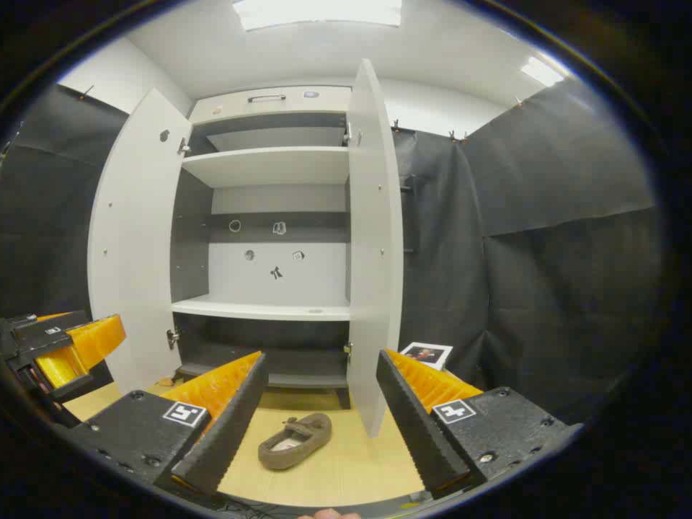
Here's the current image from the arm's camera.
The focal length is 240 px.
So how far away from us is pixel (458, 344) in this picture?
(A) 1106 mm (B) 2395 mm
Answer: (A)
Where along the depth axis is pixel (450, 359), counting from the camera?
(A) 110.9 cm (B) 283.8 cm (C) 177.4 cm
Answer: (A)
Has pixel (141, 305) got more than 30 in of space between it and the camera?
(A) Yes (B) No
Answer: (B)
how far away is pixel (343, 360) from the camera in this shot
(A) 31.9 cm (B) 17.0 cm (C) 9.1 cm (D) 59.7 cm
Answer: (D)
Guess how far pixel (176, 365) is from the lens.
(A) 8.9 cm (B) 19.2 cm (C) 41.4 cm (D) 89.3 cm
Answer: (C)
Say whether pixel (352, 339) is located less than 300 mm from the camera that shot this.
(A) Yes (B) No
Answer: (B)
